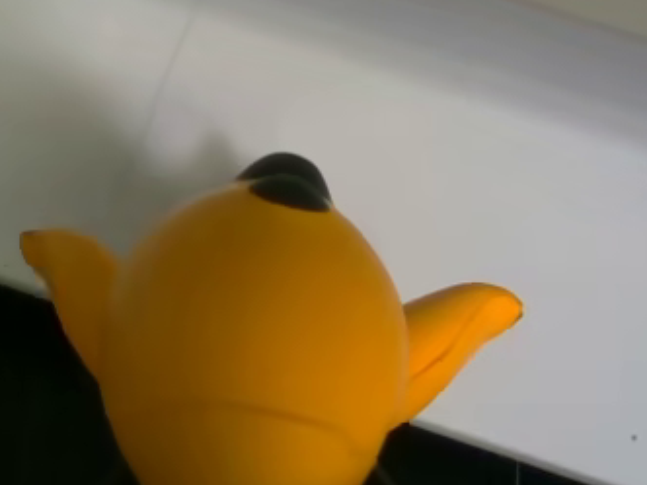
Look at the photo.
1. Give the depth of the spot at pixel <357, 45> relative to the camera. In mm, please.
274 mm.
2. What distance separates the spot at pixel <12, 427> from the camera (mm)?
273 mm.
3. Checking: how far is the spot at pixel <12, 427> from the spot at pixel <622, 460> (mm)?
242 mm.
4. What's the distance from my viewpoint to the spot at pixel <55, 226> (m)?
0.215 m.
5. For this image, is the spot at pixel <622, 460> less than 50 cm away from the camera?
Yes.
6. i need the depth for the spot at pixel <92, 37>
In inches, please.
9.8 in.
